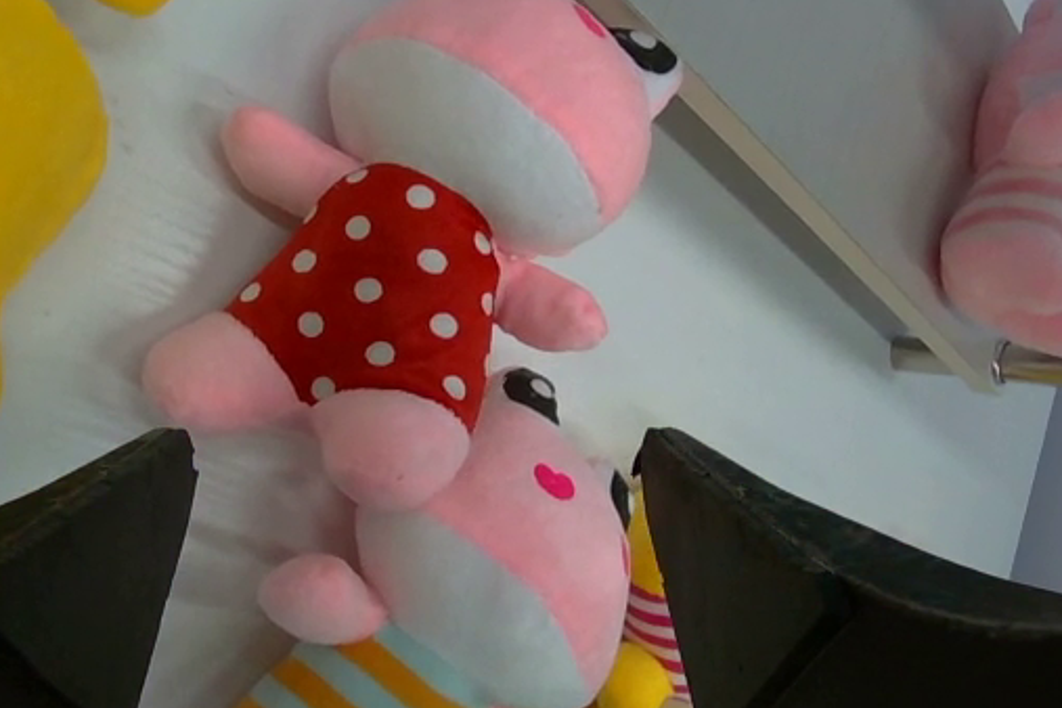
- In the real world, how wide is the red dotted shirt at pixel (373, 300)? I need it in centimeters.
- Around 7.2 cm, I'd say.
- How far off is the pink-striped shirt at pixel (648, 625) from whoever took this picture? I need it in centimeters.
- It's roughly 35.6 cm from the lens.
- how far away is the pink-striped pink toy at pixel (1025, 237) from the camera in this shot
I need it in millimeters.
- Its depth is about 390 mm.
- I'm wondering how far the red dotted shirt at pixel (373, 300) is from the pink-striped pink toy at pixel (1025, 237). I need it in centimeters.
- About 33.8 cm, straight-line.
